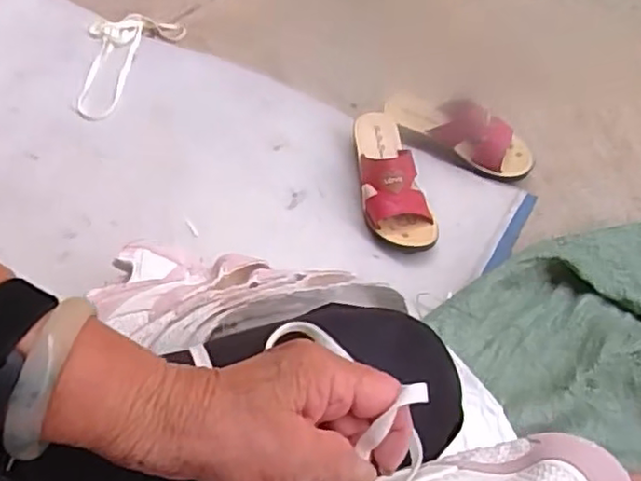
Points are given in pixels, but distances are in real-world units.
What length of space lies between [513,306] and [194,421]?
0.61 m

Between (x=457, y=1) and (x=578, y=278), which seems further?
(x=457, y=1)

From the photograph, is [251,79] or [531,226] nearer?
[531,226]

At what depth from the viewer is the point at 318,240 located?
872mm

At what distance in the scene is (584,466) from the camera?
327 millimetres

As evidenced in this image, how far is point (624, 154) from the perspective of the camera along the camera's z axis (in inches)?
37.93

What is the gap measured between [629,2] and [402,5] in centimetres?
41.4

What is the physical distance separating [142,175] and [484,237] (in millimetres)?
487

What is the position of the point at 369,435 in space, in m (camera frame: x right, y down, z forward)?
(0.022, 0.089, 0.294)

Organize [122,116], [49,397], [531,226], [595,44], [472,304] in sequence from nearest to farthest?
[49,397] < [472,304] < [531,226] < [122,116] < [595,44]

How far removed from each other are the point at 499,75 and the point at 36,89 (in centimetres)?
75.3

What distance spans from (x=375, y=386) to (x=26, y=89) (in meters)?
0.96

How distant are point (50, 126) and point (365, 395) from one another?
86.8 centimetres

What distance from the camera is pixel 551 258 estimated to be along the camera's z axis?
78.6cm

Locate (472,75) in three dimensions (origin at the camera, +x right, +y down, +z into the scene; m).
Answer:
(0.255, -0.275, 1.068)

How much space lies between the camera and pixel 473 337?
76.2 centimetres

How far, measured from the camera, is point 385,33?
1.14 m

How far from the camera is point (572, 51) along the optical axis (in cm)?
109.3

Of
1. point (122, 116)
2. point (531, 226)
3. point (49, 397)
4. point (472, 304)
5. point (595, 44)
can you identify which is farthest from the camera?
point (595, 44)

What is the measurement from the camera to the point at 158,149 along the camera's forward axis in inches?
37.14

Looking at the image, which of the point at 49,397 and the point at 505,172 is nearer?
the point at 49,397

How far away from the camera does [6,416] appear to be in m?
0.25

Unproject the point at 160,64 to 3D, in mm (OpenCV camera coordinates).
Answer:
(-251, -277, 1033)
